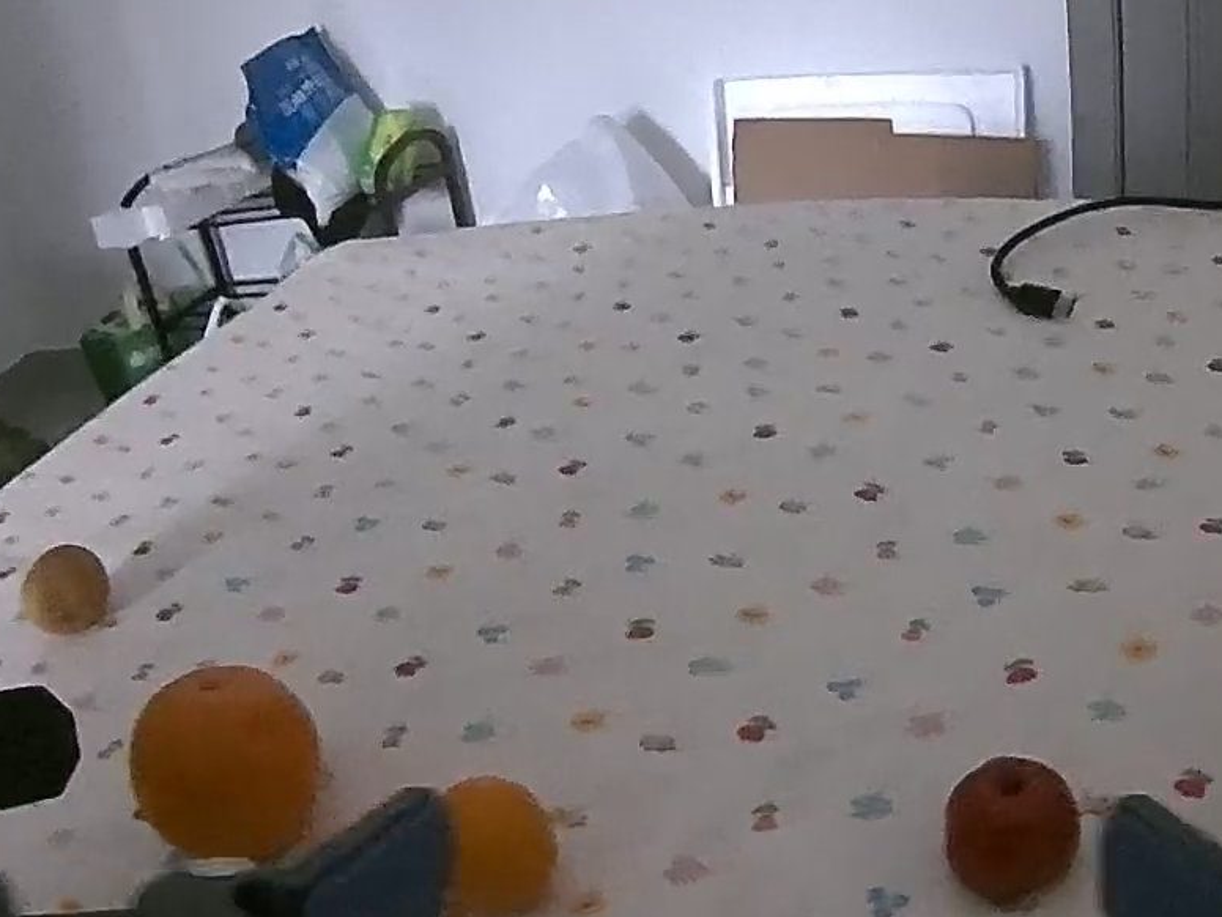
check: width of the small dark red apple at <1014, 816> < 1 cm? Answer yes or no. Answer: No
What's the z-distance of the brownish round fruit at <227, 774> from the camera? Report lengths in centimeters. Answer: ~20.7 cm
